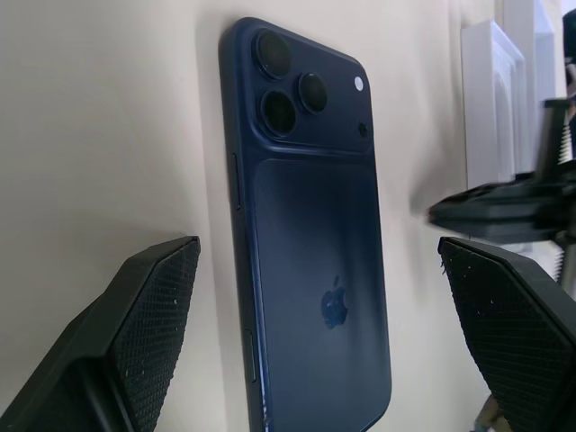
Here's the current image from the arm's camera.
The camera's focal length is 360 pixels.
i need the depth for the apple-shaped logo seen at (334,303)
In m, please. Reply in plain English.
=> I'd say 0.134 metres.
Is point (238,153) nearer to the camera than point (350,77), or the other way round? Reply in plain English.
=> It looks like point (238,153) is nearer.
For this image, determine the depth of point (296,128). In m, please. Reply in plain English.
=> Close to 0.121 metres.
From this vantage point, how far off is point (487,169)? In m, please. Reply in plain English.
=> 0.238 metres or so.
What's the camera's distance to point (269,66)? In m, please. Reply in plain English.
=> I'd say 0.112 metres.
Compute the depth of point (268,261) in camera coordinates. In m, please. Reply in plain English.
=> Around 0.111 metres.
